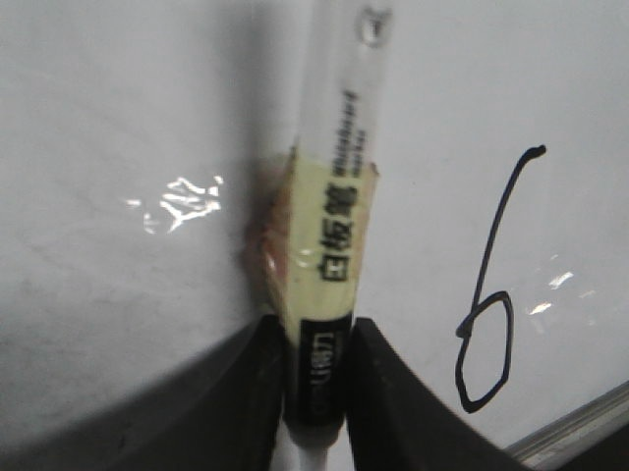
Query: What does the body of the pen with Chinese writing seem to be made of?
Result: Plastic
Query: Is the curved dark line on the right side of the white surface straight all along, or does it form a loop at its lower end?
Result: It forms a loop at its lower end.
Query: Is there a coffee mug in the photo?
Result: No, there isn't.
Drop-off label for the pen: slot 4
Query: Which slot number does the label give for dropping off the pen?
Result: The label gives slot 4.
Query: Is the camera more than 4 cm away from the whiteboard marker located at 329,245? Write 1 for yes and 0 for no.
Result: 1
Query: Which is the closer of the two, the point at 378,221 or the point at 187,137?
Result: The closer one is the point at 187,137.
